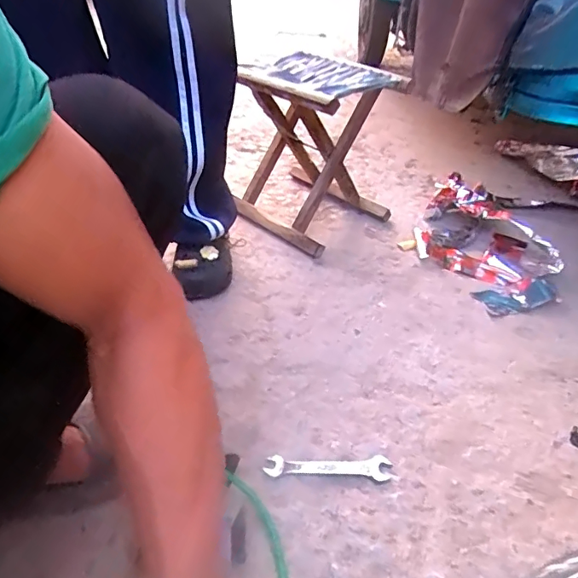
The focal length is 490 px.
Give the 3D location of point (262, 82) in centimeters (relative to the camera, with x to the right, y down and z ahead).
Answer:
(-4.9, -37.8, 89.4)

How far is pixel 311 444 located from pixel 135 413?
367 millimetres

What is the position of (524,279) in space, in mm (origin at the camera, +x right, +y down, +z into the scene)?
(447, -19, 927)

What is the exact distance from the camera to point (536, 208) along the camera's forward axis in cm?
116.8

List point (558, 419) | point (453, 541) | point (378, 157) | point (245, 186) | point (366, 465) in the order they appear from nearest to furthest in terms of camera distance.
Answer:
point (453, 541) → point (366, 465) → point (558, 419) → point (245, 186) → point (378, 157)

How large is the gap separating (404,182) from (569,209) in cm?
40.8

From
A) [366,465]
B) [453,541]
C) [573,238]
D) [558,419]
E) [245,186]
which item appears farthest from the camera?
[245,186]

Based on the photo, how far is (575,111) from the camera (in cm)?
97.6

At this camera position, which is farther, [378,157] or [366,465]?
[378,157]

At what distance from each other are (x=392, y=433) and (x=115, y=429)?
16.95 inches

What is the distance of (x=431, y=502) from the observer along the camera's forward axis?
0.58 m

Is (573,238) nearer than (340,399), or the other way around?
(340,399)

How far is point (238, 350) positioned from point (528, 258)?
2.156ft

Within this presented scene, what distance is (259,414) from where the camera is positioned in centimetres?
66.8

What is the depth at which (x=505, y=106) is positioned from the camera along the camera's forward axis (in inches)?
43.12

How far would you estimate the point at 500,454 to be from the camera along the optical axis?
633 millimetres

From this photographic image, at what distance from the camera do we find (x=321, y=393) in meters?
0.70

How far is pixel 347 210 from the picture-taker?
44.90 inches

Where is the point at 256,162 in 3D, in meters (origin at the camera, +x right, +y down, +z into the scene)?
(-0.092, -0.356, 1.374)

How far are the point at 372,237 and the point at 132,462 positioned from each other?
836mm

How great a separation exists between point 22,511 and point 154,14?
0.66 meters

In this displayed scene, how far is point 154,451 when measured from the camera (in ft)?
1.02

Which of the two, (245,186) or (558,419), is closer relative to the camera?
(558,419)
